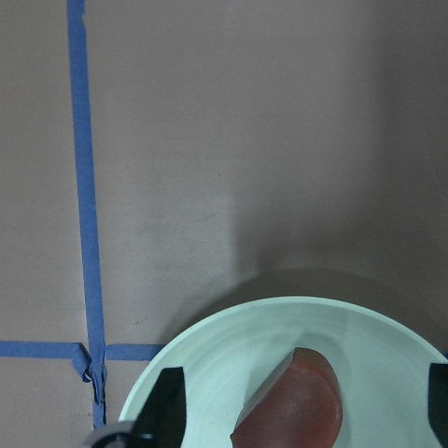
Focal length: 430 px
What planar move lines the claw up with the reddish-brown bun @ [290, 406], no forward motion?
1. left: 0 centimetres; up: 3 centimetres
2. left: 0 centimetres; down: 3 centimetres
2. left: 0 centimetres; down: 3 centimetres

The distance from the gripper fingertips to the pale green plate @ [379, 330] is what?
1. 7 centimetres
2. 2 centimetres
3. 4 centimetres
1. 7 centimetres

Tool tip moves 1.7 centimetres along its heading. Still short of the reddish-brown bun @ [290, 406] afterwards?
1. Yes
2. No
1. Yes

